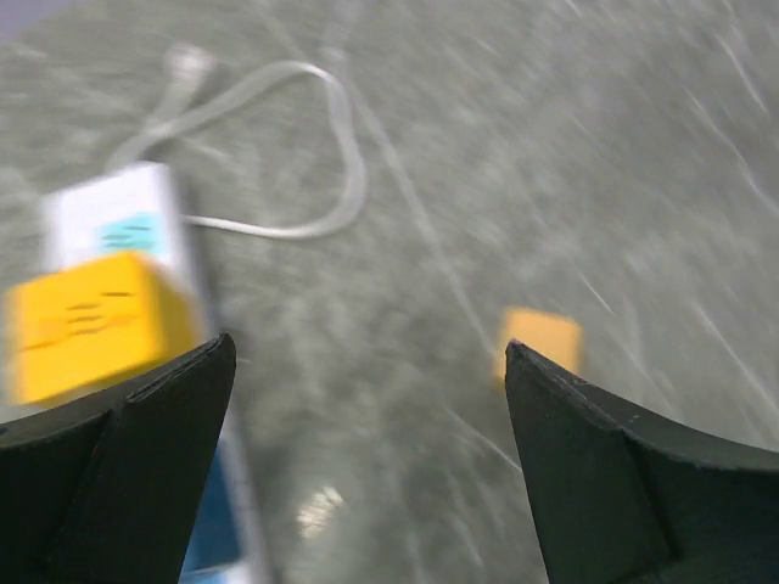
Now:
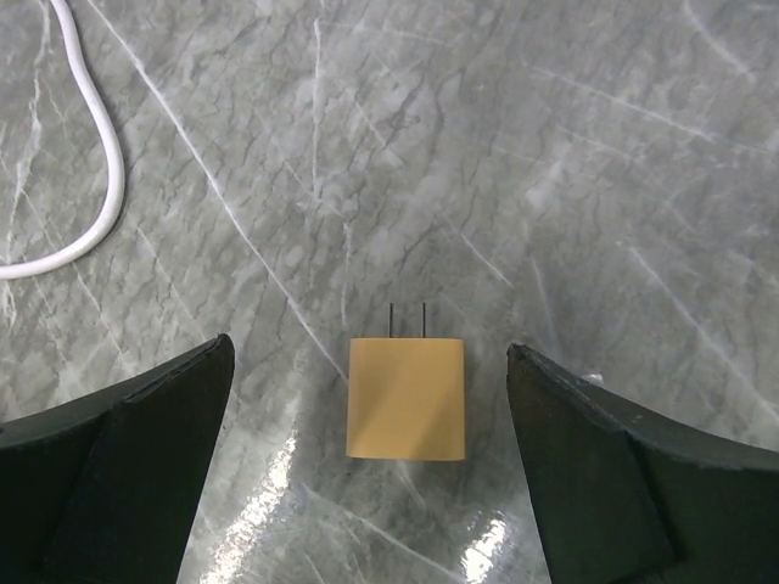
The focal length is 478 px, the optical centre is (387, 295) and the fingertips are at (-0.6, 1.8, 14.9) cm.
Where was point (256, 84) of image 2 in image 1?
[458, 161]
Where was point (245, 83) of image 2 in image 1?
[451, 159]
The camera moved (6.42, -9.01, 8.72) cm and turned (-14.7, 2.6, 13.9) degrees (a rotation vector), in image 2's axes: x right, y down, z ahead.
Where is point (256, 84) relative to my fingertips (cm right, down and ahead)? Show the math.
Match in image 1: (458, 161)
Lens distortion: small
Corrected for the turn = (458, 161) rotated by (14.7, -2.6, -13.9) degrees = (389, 4)
Shift in x = 389 - 256 = 133 px
Pixels from centre = 389 - 387 = 2 px
Depth = (focal length * move right - pixels from centre * move ahead) / shift = (478 * 6.42 - 2 * 8.72) / 133 = (3068.76 - 17.44) / 133 = 3051.32 / 133 = 22.9 cm
Right of the camera ≈ -6.4 cm
Down from the camera ≈ -10.2 cm
From the fingertips = (right, down, depth) - fingertips = (-6.4, -10.2, 22.9) - (-0.6, 1.8, 14.9) = (-5.8, -12.0, 8.0) cm
Between the fingers? no
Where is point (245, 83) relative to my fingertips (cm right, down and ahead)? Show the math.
Match in image 1: (451, 159)
Lens distortion: small
Corrected for the turn = (451, 159) rotated by (14.7, -2.6, -13.9) degrees = (381, 4)
Shift in x = 381 - 245 = 136 px
Pixels from centre = 381 - 387 = -6 px
Depth = (focal length * move right - pixels from centre * move ahead) / shift = (478 * 6.42 - (-6) * 8.72) / 136 = (3068.76 - (-52.32)) / 136 = 3121.08 / 136 = 22.9 cm
Right of the camera = (x - centre x) * depth / focal length = (245 - 387) * 22.9 / 478 = -6.8 cm
Down from the camera = (y - centre y) * depth / focal length = (83 - 295) * 22.9 / 478 = -10.2 cm
From the fingertips = (right, down, depth) - fingertips = (-6.8, -10.2, 22.9) - (-0.6, 1.8, 14.9) = (-6.2, -12.0, 8.0) cm
Between the fingers? no
